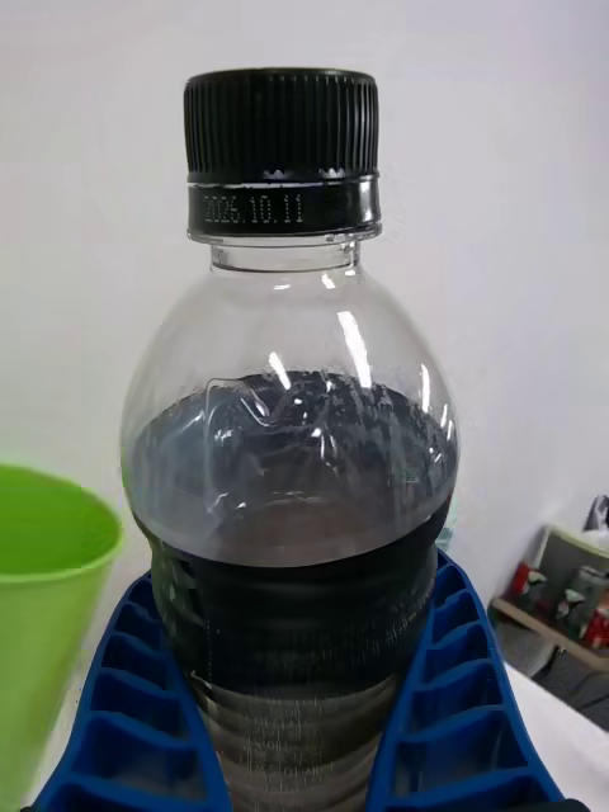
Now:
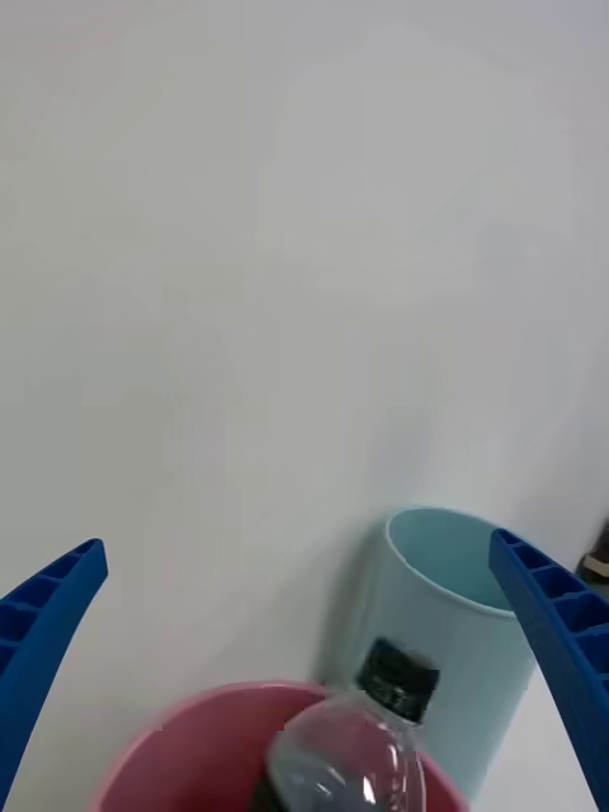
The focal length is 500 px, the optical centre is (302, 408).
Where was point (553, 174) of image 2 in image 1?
[464, 287]
